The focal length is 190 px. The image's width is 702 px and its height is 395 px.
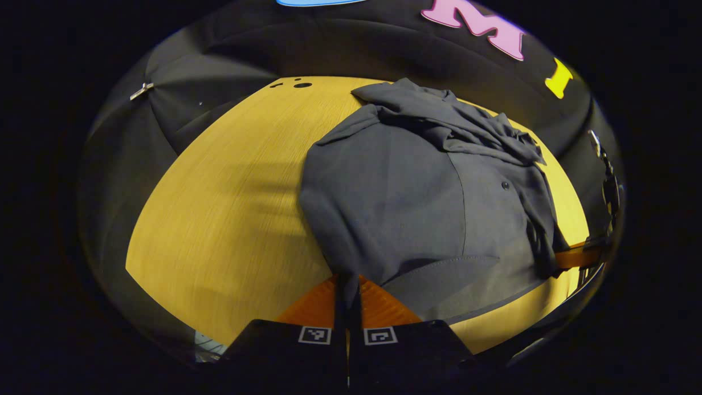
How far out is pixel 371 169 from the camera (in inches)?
8.84

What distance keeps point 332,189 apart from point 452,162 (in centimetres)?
18.3

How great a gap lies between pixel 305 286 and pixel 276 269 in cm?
3.2

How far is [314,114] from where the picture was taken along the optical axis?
0.308 meters

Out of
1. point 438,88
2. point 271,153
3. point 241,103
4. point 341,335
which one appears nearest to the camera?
point 341,335

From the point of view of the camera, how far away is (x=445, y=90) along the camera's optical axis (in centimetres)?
44.2

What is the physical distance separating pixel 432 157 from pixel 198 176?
13.88 inches

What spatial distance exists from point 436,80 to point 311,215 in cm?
61.1

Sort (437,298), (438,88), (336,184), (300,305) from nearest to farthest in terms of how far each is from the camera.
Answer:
1. (300,305)
2. (437,298)
3. (336,184)
4. (438,88)

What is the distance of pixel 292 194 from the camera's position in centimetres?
19.4

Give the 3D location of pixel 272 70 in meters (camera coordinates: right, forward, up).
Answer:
(-0.276, 0.448, 0.512)

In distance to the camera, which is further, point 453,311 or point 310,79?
point 310,79

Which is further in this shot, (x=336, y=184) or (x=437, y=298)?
(x=336, y=184)

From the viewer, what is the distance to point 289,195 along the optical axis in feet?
0.634

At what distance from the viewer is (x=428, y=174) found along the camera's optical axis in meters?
0.223

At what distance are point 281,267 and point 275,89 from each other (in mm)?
548

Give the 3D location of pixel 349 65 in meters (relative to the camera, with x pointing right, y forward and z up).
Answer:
(-0.003, 0.434, 0.476)

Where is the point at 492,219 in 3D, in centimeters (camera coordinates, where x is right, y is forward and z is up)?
(17.9, 17.9, -3.1)

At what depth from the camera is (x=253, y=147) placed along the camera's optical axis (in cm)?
24.2

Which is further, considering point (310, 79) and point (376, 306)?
point (310, 79)

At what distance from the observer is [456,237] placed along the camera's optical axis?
0.552 ft

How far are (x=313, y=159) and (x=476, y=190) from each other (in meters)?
0.224

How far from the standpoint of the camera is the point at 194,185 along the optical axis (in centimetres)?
18.9
